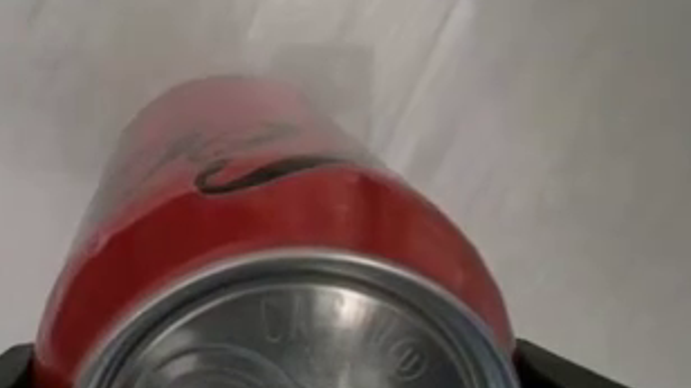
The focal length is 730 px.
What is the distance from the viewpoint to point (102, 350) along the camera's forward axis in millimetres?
74

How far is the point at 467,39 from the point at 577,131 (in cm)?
4.2

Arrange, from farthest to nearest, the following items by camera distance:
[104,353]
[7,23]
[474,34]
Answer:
[474,34] → [7,23] → [104,353]

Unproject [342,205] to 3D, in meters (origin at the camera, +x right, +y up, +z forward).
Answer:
(-0.001, -0.001, 0.084)

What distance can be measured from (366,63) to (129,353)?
0.453 feet

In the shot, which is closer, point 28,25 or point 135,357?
point 135,357

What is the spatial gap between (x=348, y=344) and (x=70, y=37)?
13.5 cm

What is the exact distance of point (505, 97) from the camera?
8.31 inches

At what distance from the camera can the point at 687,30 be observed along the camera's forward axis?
0.715ft

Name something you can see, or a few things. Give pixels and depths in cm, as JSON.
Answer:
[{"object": "red Coca-Cola can", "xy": [286, 268], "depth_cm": 7.8}]

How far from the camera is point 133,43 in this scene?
0.185 m

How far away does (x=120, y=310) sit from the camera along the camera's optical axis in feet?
0.257

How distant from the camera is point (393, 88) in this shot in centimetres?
20.4

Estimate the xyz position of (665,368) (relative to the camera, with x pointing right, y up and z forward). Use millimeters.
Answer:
(98, -56, 244)

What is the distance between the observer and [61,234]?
19.1 cm

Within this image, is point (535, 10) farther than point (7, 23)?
Yes

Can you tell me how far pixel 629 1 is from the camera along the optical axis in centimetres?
21.2

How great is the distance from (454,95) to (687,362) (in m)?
0.117
